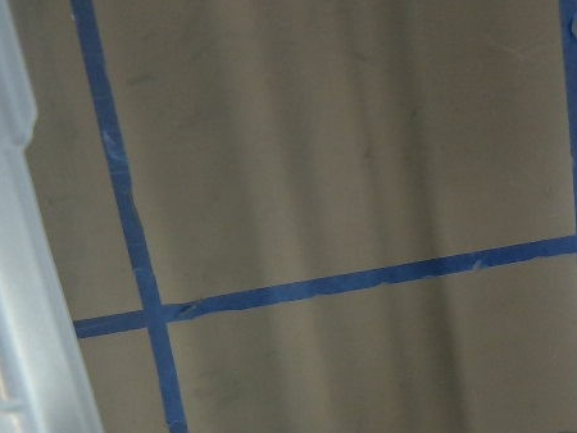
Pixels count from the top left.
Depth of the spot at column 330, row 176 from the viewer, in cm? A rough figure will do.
31 cm.
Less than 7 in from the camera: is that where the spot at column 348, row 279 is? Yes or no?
no
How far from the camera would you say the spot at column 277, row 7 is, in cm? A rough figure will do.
I'd say 29 cm.
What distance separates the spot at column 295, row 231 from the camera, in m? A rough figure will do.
The spot at column 295, row 231 sits about 0.31 m away.
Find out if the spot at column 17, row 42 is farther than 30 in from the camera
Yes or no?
no
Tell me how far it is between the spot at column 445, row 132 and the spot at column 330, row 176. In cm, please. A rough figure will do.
Straight line: 6 cm.
